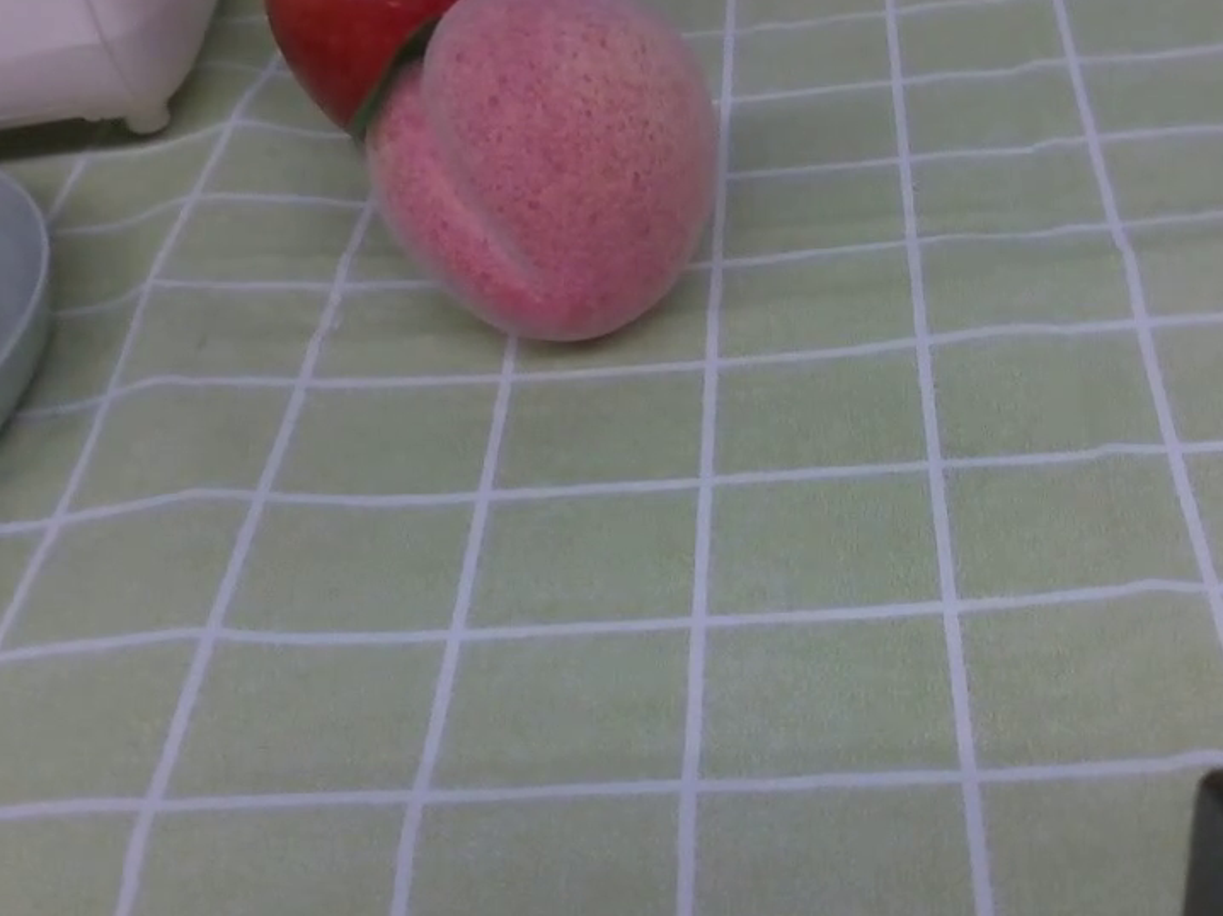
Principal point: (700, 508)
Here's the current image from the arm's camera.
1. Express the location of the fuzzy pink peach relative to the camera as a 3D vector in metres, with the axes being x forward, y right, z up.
(0.326, -0.033, 0.077)
